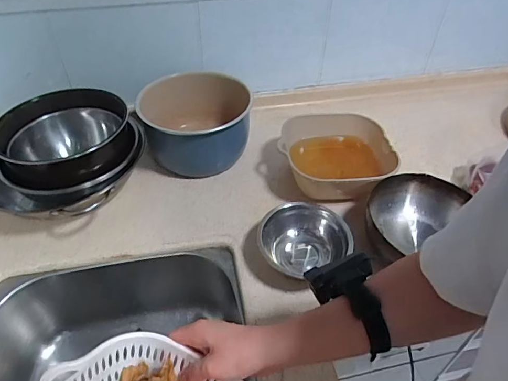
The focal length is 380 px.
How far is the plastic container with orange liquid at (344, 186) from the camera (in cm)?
78.0
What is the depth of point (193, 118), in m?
0.75
